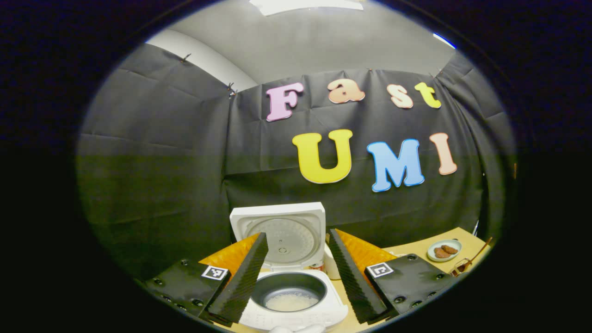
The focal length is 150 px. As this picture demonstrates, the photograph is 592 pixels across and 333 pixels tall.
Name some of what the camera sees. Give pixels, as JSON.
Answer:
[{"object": "rice cooker", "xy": [291, 300]}]

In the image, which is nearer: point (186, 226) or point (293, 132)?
point (186, 226)

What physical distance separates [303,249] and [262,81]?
329.9 centimetres

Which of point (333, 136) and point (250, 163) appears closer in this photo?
point (333, 136)

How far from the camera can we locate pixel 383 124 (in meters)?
0.783

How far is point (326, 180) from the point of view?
2.752 ft

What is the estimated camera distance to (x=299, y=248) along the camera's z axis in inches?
14.53

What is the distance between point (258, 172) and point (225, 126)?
546mm

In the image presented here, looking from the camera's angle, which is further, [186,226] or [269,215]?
[186,226]

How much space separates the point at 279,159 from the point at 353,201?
1.777 ft

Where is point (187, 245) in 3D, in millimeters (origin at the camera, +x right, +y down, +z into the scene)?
(-635, 511, 573)

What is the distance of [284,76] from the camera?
7.917ft

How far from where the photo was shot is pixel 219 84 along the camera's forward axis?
98.3 centimetres

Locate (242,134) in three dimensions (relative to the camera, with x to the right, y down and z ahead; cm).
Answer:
(-40.3, -29.1, 103.6)

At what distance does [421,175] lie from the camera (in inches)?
26.93

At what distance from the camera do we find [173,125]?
60.5 cm

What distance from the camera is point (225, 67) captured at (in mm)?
1684

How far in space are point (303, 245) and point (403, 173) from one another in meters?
0.751
